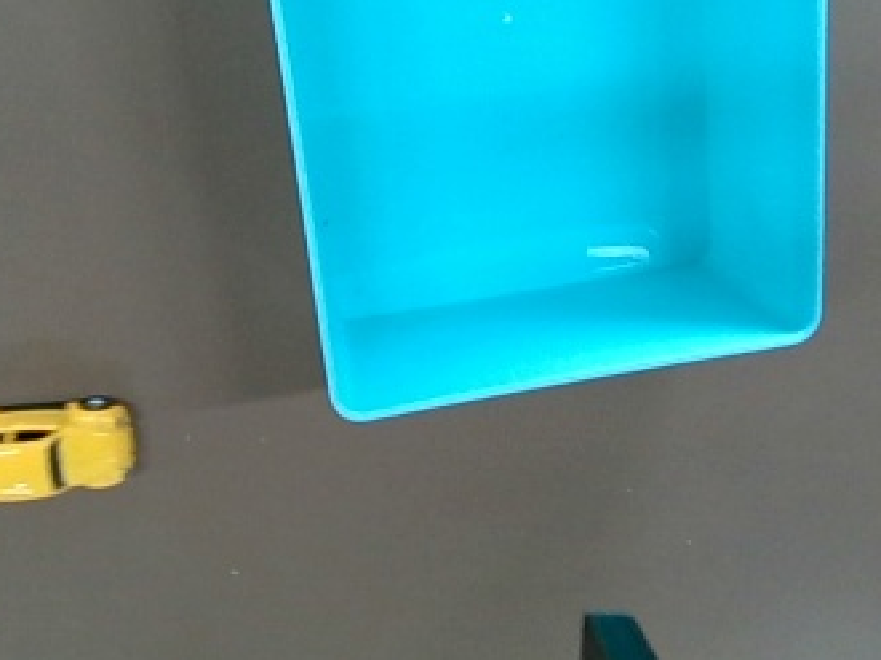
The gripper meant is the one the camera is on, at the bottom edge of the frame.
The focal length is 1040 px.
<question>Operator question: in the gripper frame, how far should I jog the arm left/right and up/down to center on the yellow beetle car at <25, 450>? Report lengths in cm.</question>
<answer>left 15.7, down 8.1</answer>
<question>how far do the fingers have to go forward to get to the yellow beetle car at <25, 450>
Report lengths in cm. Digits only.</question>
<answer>36.4</answer>
